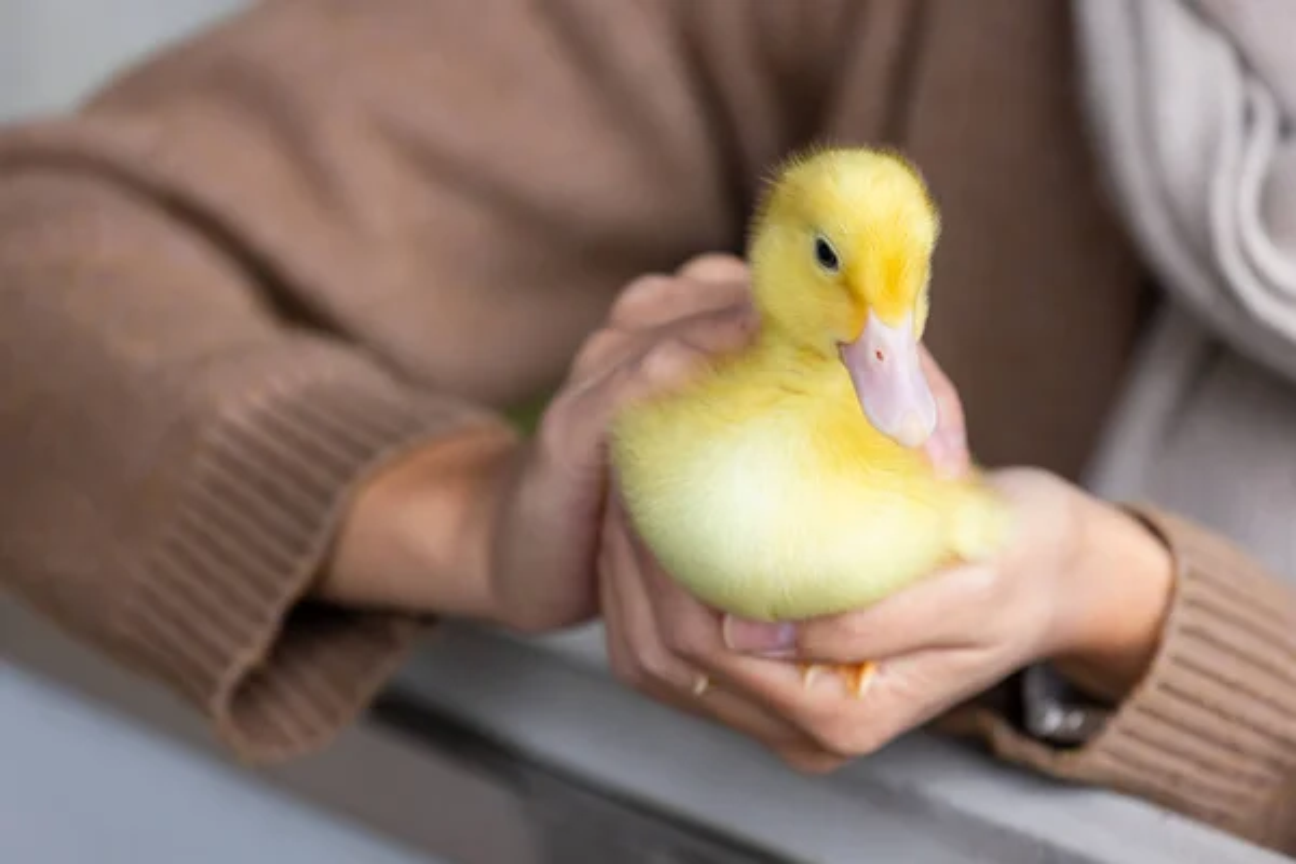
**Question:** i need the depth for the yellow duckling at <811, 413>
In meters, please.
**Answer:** 0.602

